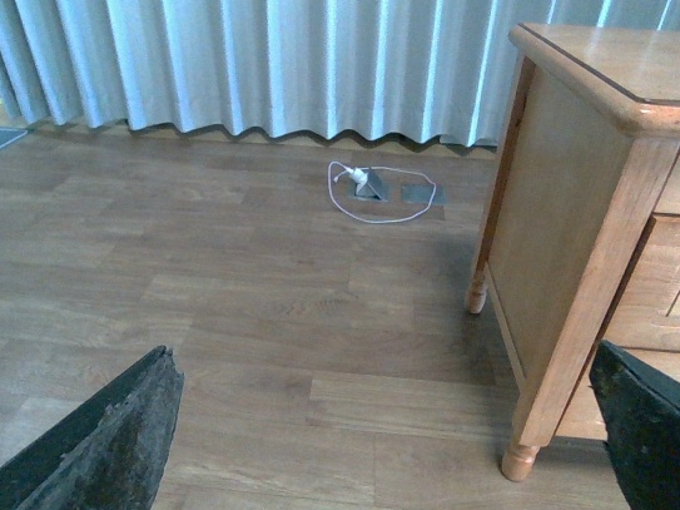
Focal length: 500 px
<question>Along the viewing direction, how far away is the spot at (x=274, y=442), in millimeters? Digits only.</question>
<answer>723</answer>
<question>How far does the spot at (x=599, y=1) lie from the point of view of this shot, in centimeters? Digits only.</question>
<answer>146.0</answer>
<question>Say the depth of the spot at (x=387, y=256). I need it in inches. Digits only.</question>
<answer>46.7</answer>
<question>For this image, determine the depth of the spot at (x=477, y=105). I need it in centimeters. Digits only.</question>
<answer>169.8</answer>
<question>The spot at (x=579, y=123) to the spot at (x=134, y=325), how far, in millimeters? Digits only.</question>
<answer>810</answer>
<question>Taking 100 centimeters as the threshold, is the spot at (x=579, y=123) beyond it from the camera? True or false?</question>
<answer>false</answer>
